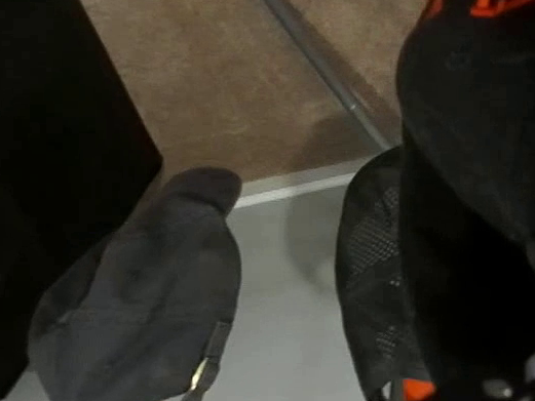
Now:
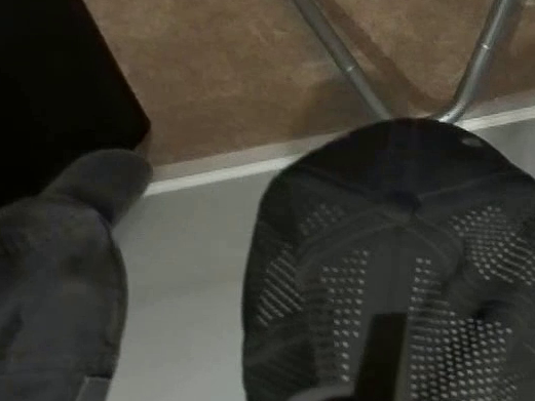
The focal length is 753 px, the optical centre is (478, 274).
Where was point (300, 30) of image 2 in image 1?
[302, 74]
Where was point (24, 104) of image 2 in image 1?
[62, 142]
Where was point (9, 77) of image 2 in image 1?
[50, 119]
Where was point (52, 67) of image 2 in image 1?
[84, 110]
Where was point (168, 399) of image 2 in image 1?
hidden
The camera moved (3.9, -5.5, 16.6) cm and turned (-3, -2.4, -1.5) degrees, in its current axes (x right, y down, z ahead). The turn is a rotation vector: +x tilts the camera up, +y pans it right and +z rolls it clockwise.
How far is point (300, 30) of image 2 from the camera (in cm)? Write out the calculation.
Same point in image 1: (302, 74)
Lens distortion: small
Corrected for the turn = (302, 74) rotated by (3, 2.4, 1.5) degrees = (338, 29)
Disparity in x = 338 - 300 = 38 px
Pixels from centre = 338 - 478 = -140 px
Depth = (focal length · move right - pixels from centre · move ahead) / disparity = (753 · 3.9 - (-140) · 16.6) / 38 = (2936.7 - (-2324)) / 38 = 5260.7 / 38 = 138.4 cm
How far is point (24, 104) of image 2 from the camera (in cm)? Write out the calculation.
Same point in image 1: (62, 142)
Lens distortion: small
Corrected for the turn = (62, 142) rotated by (3, 2.4, 1.5) degrees = (102, 94)
Disparity in x = 102 - 24 = 78 px
Pixels from centre = 102 - 478 = -376 px
Depth = (focal length · move right - pixels from centre · move ahead) / disparity = (753 · 3.9 - (-376) · 16.6) / 78 = (2936.7 - (-6241.6)) / 78 = 9178.3 / 78 = 117.7 cm
